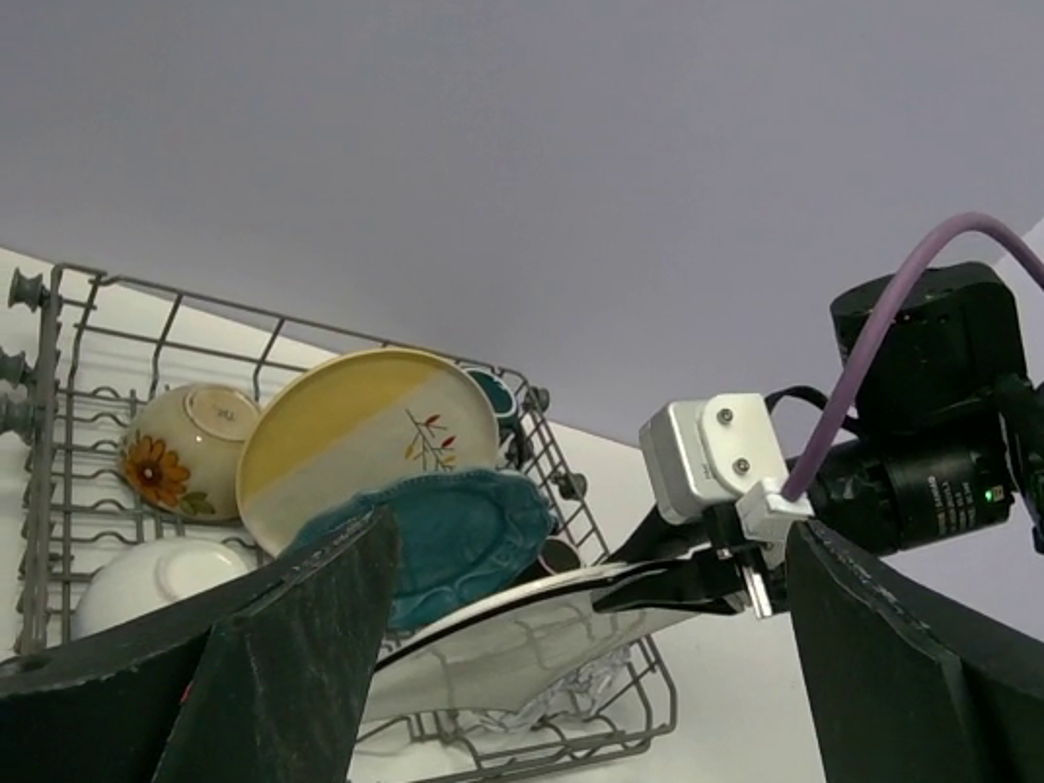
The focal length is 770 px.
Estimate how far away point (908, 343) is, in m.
0.31
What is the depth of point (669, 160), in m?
0.78
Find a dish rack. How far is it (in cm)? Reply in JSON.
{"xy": [123, 339], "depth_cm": 67.3}
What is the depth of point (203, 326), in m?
0.74
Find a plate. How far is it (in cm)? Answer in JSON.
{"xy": [374, 417], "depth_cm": 59.0}
